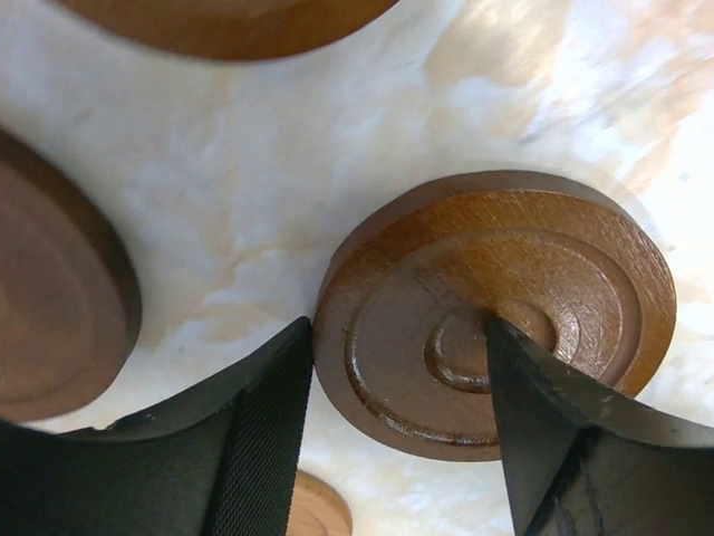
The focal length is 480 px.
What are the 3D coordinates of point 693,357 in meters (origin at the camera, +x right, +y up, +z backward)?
(0.116, -0.031, -0.156)

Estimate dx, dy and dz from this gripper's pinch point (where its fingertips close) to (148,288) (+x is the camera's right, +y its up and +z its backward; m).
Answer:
(-0.076, 0.013, -0.001)

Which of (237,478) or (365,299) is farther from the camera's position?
(365,299)

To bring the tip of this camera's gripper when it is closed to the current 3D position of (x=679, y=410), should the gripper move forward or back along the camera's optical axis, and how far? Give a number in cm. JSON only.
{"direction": "forward", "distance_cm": 2.2}

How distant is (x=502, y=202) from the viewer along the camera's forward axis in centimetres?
11.9

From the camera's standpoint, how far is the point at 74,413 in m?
0.184

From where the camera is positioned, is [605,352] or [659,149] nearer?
[659,149]

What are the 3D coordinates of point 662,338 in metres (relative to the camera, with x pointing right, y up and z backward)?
(0.095, -0.022, -0.141)

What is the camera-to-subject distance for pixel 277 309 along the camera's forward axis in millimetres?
152

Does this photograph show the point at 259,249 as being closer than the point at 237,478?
No

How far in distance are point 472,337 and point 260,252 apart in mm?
68

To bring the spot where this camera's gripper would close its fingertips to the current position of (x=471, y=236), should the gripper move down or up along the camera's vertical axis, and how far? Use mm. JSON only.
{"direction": "up", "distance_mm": 28}

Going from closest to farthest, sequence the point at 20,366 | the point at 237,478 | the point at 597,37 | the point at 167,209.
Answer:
1. the point at 237,478
2. the point at 597,37
3. the point at 167,209
4. the point at 20,366

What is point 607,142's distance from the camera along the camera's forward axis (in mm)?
117

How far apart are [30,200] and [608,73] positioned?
143 millimetres

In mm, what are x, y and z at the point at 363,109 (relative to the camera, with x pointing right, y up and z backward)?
(2, 38, -116)

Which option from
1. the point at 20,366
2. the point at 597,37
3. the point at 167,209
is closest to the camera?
the point at 597,37

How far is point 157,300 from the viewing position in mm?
153

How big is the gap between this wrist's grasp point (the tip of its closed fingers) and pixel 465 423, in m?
0.045

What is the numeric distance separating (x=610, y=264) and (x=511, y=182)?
3.8cm

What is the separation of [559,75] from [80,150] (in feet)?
0.389

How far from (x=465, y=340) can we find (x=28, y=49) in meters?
0.132

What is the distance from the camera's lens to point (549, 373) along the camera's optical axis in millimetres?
96

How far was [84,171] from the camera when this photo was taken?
12.9cm

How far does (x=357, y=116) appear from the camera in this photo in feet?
0.384

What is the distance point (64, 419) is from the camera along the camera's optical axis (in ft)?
0.611

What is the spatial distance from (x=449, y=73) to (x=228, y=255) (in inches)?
3.07
